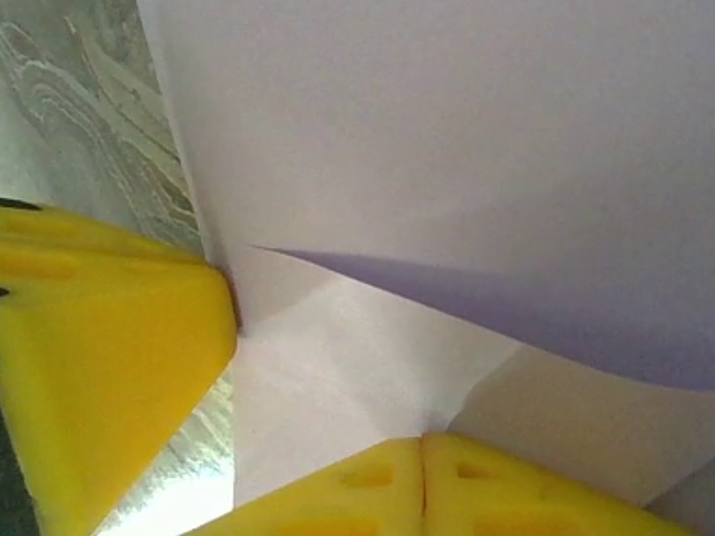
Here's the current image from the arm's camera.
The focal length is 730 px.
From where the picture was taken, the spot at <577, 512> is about 7.1 centimetres away.
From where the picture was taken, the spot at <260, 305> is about 11.4 centimetres away.
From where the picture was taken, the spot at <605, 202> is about 6.3 centimetres away.
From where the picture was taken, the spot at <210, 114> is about 10.5 centimetres away.
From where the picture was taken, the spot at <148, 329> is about 10.3 centimetres away.
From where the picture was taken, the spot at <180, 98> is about 11.0 centimetres away.
